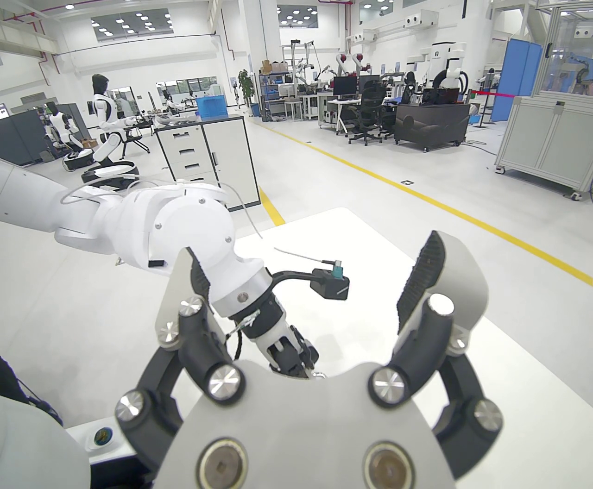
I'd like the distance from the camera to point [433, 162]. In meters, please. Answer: ~3.014 meters.
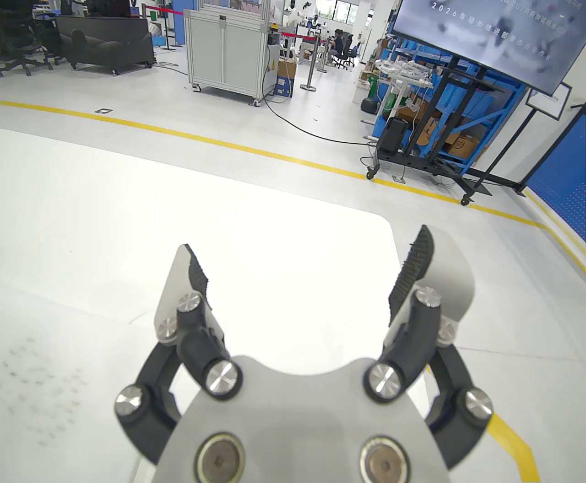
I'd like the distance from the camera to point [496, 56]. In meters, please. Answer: ~1.399 meters.
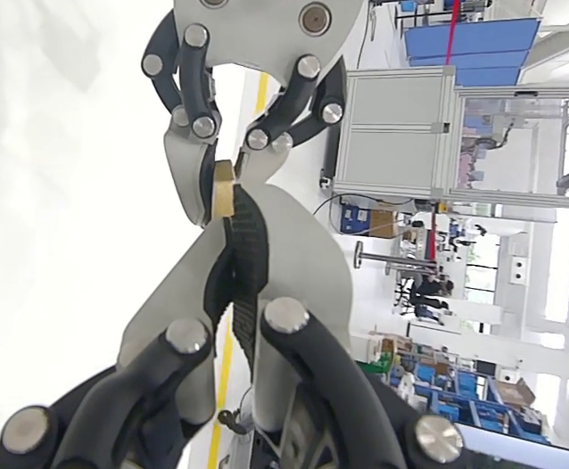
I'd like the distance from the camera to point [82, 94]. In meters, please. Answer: ~0.315 meters.
